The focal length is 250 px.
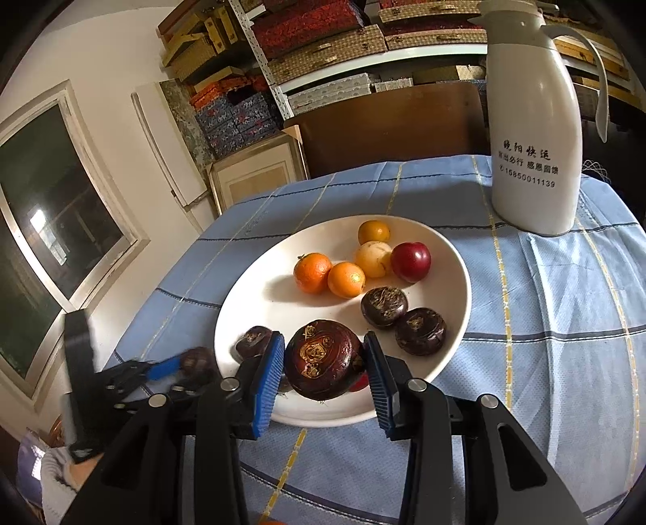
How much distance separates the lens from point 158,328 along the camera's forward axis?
34.8cm

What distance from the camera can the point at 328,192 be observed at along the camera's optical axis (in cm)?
49.1

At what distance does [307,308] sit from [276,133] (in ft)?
3.644

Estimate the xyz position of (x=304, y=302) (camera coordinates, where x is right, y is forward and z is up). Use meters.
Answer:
(-0.022, 0.272, -0.030)

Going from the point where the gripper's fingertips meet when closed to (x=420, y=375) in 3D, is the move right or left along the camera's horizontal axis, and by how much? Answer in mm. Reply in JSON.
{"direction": "right", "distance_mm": 64}

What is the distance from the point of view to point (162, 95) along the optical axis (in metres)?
0.913

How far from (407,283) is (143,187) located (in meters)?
1.379

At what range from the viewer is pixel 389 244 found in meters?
0.282

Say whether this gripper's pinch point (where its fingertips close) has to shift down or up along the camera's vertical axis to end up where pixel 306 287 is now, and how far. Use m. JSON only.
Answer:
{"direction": "up", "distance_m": 0.023}

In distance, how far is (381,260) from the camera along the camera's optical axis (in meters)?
0.243

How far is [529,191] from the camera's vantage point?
203 millimetres

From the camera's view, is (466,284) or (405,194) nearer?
(466,284)

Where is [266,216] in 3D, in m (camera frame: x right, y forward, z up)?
(-0.123, 0.508, 0.125)

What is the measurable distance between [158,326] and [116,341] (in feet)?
2.993

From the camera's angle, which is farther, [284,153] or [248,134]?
[248,134]

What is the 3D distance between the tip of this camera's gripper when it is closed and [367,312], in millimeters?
87

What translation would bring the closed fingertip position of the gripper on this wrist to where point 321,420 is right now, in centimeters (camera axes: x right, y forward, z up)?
(-0.3, 1.3, -5.8)

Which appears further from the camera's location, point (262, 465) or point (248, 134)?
point (248, 134)

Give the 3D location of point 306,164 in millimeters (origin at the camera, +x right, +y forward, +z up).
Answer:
(-87, 1090, 521)

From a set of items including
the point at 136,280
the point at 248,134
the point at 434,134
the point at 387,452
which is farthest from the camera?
the point at 248,134

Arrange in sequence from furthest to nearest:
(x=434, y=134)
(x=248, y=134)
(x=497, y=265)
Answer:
1. (x=248, y=134)
2. (x=434, y=134)
3. (x=497, y=265)

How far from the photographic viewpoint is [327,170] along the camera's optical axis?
3.589 feet

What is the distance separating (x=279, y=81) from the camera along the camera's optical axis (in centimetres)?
87.6

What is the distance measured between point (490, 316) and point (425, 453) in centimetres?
18.8

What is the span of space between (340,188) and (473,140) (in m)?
0.744

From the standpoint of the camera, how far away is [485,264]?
229 millimetres
